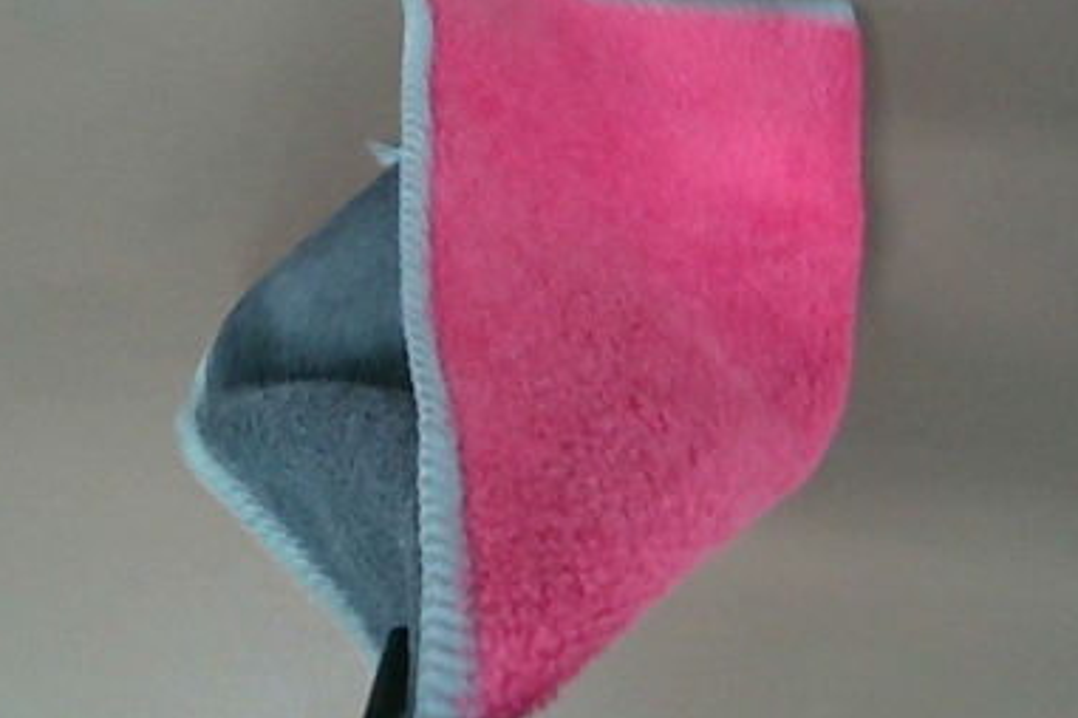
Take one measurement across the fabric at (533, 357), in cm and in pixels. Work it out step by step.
Physical span ~ 13.6 cm
Edges: (287, 258), (809, 469)
Apparent span = sqrt((809 - 287)**2 + (469 - 258)**2) = 563 px
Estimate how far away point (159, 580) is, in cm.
34.5
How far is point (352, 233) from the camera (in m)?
0.236
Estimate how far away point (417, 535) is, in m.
0.158
